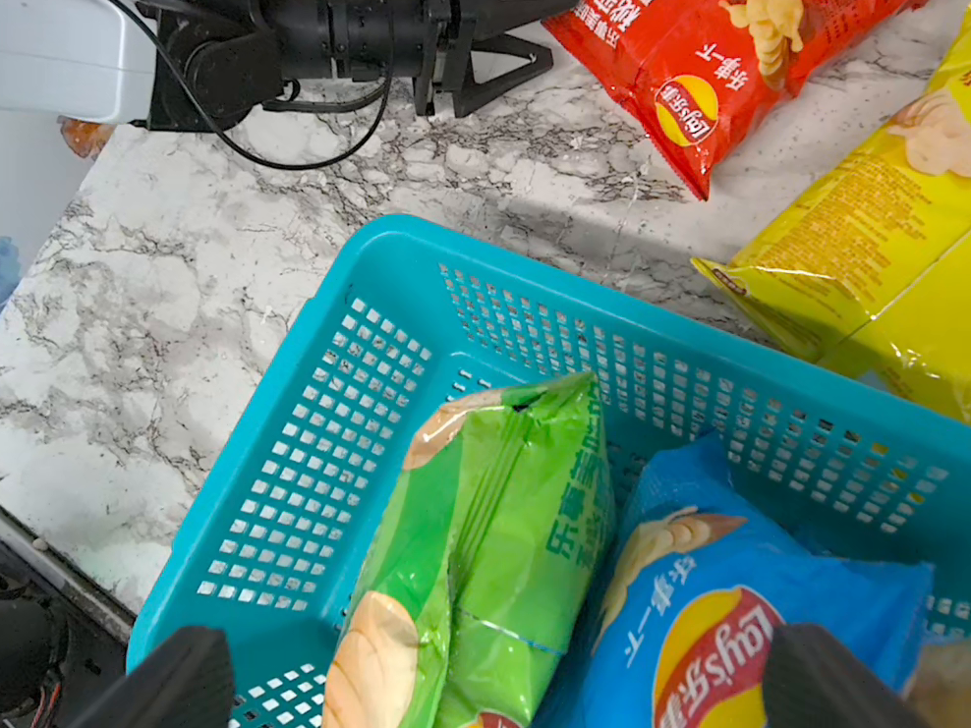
Regarding the picture, is the red bag located at (x=707, y=29) down or up from the green chip bag located at (x=497, y=521)? Answer: Up.
What direction should the gripper shift laterally to get closer to the teal basket located at (x=438, y=315)? Answer: Left.
Picture-wise, is the green chip bag located at (x=497, y=521) up or down from the teal basket located at (x=438, y=315)? Answer: Down.
